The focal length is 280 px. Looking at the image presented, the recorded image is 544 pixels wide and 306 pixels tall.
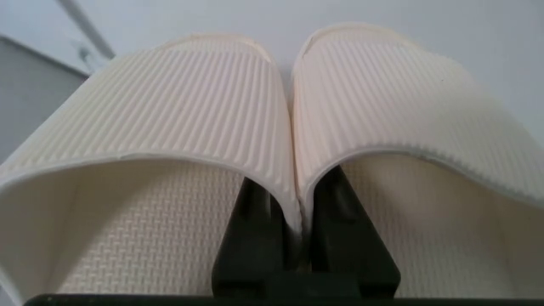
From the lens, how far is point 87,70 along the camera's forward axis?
2.353 feet

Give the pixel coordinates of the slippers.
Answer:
(188, 110)

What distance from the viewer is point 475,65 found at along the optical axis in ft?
0.881

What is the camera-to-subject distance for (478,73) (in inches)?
10.63
